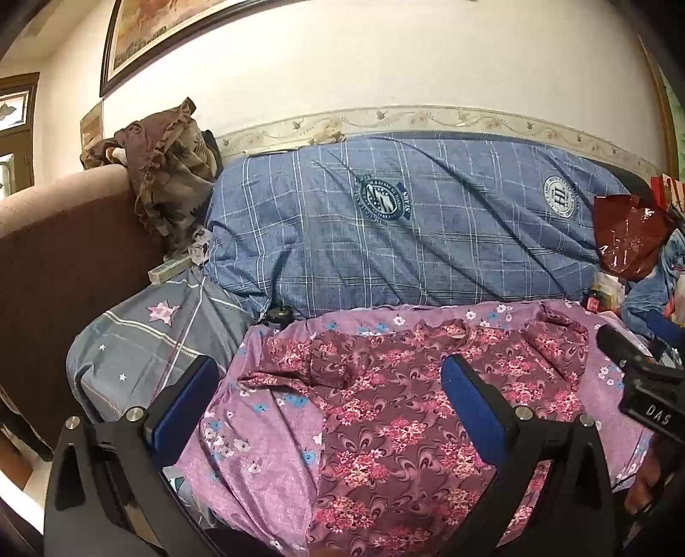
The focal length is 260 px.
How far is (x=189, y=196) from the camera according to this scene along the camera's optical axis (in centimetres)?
71.1

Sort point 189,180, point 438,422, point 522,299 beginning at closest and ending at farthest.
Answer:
1. point 438,422
2. point 522,299
3. point 189,180

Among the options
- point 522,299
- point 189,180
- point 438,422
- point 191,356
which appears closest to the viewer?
point 438,422

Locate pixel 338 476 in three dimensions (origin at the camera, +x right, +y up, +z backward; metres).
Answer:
(0.012, -0.263, -0.288)

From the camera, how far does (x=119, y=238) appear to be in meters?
0.54

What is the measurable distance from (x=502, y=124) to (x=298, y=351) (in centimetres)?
104.0

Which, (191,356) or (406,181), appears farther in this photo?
(406,181)

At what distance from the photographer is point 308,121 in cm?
84.0

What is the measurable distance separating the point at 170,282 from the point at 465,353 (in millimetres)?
765

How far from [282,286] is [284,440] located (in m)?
0.42

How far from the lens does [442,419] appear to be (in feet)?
1.12

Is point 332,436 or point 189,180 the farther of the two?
point 189,180

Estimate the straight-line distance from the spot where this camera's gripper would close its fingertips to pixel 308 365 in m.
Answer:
0.30

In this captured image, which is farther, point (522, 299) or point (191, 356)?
point (522, 299)

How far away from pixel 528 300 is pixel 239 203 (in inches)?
34.00

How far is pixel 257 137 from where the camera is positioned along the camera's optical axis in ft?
2.90

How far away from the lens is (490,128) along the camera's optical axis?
0.73 m

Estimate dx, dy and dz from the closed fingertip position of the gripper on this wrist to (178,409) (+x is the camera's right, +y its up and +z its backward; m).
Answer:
(-0.051, -0.009, 0.059)

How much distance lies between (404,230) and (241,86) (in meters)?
0.87

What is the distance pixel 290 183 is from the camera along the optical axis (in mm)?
685

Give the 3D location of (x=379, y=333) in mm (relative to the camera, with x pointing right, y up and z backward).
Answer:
(114, -117, -591)

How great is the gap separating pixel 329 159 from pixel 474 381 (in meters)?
0.70

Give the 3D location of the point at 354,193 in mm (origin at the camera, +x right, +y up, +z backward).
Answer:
(63, 227, -650)

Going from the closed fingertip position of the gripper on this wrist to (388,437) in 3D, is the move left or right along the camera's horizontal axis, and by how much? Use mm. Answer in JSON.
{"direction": "right", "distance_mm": 85}

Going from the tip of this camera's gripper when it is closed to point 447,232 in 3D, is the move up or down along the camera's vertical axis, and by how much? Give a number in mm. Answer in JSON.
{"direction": "up", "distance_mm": 161}

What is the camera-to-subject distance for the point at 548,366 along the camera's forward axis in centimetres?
37.0

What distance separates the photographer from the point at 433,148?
0.62m
